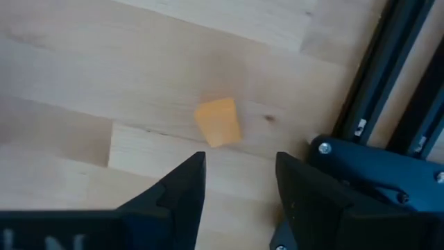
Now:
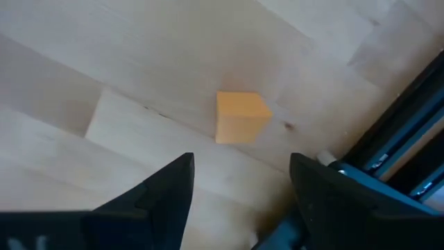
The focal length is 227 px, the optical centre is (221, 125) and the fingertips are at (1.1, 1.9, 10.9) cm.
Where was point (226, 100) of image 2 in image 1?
[202, 109]
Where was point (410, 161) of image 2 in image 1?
[401, 119]
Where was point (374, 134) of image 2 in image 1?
[349, 105]
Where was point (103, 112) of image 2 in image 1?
[118, 143]
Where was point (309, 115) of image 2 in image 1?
[285, 104]
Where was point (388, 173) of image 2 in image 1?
[375, 137]
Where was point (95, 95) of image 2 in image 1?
[107, 131]
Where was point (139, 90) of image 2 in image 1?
[139, 118]
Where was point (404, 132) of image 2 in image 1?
[372, 95]
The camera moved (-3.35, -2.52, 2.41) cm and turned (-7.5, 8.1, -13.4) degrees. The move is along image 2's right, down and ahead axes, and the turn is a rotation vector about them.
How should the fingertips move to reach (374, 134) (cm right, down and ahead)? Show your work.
Same point in image 1: (349, 105)
Lens distortion: small
Corrected for the turn = (349, 105) rotated by (7.5, -8.1, 13.4) degrees = (315, 102)
Parallax in x = 315 − 374 = -59 px
Pixels from centre = 315 − 221 = 94 px
Depth = (focal length × move right − pixels from centre × move ahead) / parallax = (227 × (-3.35) − 94 × 2.41) / (-59) = (-760.45 − 226.54) / (-59) = -986.99 / (-59) = 16.7 cm
Right of the camera = (x − centre x) × depth / focal length = (374 − 221) × 16.7 / 227 = 11.3 cm
Down from the camera = (y − centre y) × depth / focal length = (134 − 125) × 16.7 / 227 = 0.7 cm
Offset = (right, down, depth) − fingertips = (11.3, 0.7, 16.7) − (1.1, 1.9, 10.9) = (10.2, -1.2, 5.8) cm
Between the fingers? no
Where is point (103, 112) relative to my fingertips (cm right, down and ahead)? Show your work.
Same point in image 1: (118, 143)
Lens distortion: small
Corrected for the turn = (118, 143) rotated by (7.5, -8.1, 13.4) degrees = (78, 83)
Parallax in y = 83 − 112 = -29 px
Pixels from centre = 83 − 125 = -42 px
Depth = (focal length × move down − pixels from centre × move ahead) / parallax = (227 × (-2.52) − (-42) × 2.41) / (-29) = (-572.04 − (-101.22)) / (-29) = -470.82 / (-29) = 16.2 cm
Right of the camera = (x − centre x) × depth / focal length = (103 − 221) × 16.2 / 227 = -8.4 cm
Down from the camera = (y − centre y) × depth / focal length = (112 − 125) × 16.2 / 227 = -0.9 cm
Offset = (right, down, depth) − fingertips = (-8.4, -0.9, 16.2) − (1.1, 1.9, 10.9) = (-9.5, -2.8, 5.3) cm
Between the fingers? no
